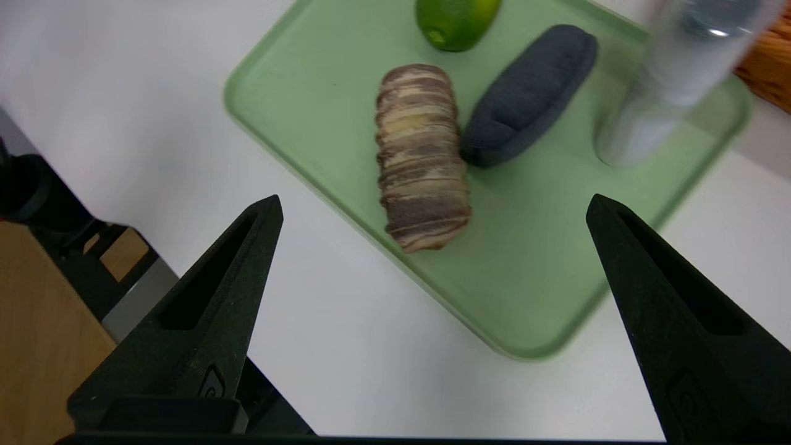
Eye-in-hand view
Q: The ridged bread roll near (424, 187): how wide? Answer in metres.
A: Around 0.063 m across.
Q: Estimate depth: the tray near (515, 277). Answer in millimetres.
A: That's 304 mm.
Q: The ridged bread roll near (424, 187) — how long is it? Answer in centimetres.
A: About 14.8 cm, I think.
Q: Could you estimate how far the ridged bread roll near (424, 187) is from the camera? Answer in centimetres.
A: 29.1 cm from the camera.
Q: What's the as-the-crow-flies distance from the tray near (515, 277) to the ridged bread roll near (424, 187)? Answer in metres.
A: Roughly 0.098 m in a straight line.
